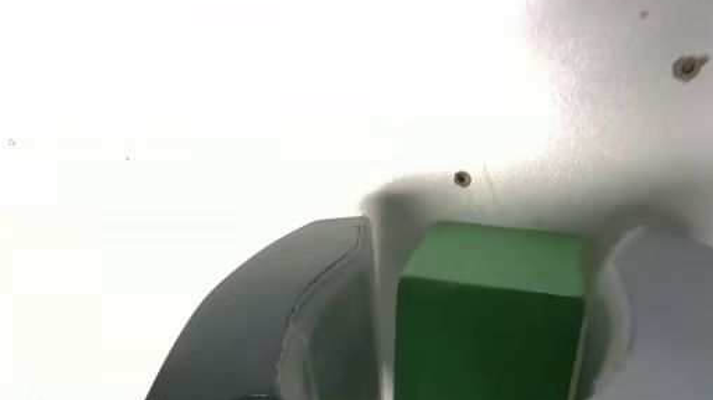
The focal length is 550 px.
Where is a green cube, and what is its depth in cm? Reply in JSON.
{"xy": [489, 328], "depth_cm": 11.4}
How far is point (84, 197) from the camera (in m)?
0.187
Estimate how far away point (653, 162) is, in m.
0.132
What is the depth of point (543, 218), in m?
0.145
